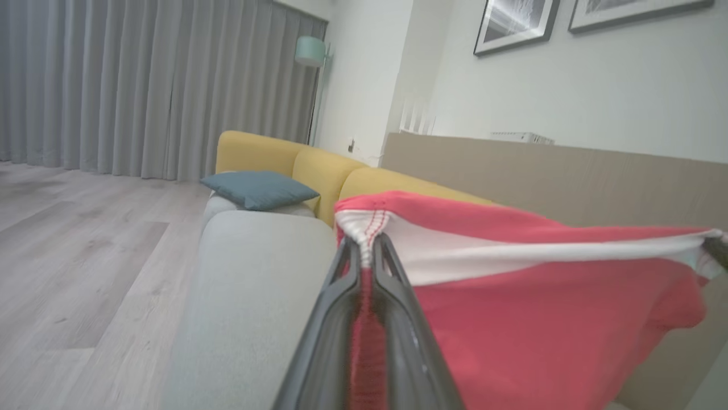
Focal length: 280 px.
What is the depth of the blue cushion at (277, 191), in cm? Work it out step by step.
True size ≈ 54.1 cm
Endpoints: (214, 191), (315, 191)
Size in the image = 315 − 214 = 101 px
Depth = focal length × true size / size in the image = 280 × 54.1 / 101 = 150.0 cm
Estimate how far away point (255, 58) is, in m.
3.03
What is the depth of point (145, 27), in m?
2.55
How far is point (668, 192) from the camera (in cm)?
58.0
